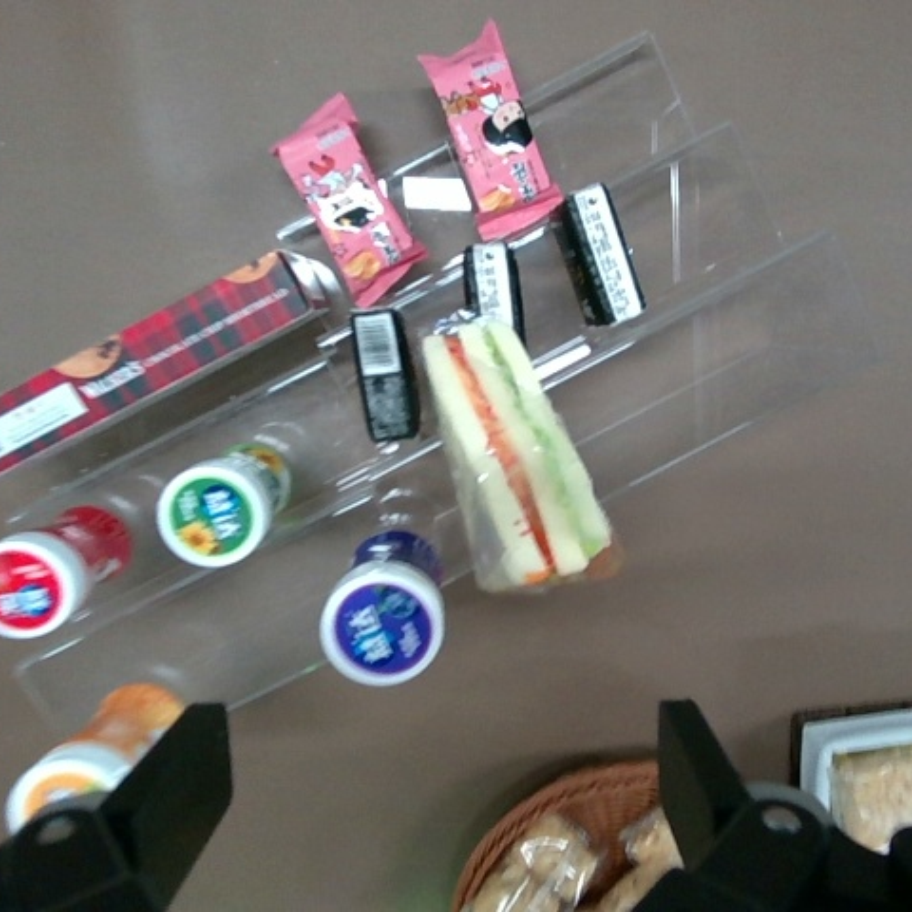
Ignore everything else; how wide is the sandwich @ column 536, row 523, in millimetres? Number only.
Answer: 58
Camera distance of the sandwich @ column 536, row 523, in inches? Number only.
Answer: 12.5
